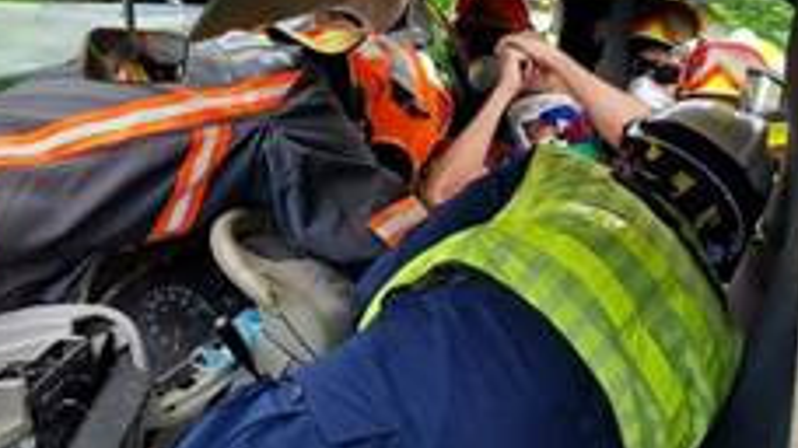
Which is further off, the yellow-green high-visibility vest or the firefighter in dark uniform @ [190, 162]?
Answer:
The firefighter in dark uniform.
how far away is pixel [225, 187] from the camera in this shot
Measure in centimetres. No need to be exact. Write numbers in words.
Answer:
Two hundred seventy-one centimetres.
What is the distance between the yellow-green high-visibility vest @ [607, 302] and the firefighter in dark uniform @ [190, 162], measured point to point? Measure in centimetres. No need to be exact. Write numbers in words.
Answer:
Ninety-five centimetres.
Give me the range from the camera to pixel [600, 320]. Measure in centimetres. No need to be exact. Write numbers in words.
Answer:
One hundred eighty-eight centimetres.
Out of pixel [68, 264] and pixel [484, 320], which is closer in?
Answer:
Pixel [484, 320].
